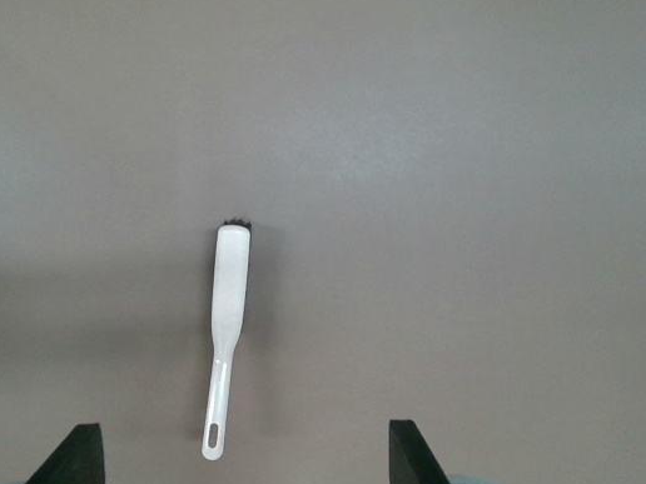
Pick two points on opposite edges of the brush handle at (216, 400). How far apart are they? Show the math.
Actual span ≈ 11.9 cm
Opposite edges: (211, 459), (221, 360)
Apparent span = √((221 − 211)² + (459 − 360)²) = 100 px
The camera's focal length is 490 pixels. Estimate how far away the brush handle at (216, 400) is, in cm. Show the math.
Depth = focal length × actual span ÷ apparent span = 490 × 11.9 ÷ 100 = 58.3 cm
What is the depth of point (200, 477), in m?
0.663
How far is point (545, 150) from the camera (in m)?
0.601
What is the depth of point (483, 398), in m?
0.643
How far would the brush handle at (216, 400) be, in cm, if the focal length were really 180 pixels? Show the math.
Depth = focal length × actual span ÷ apparent span = 180 × 11.9 ÷ 100 = 21.4 cm
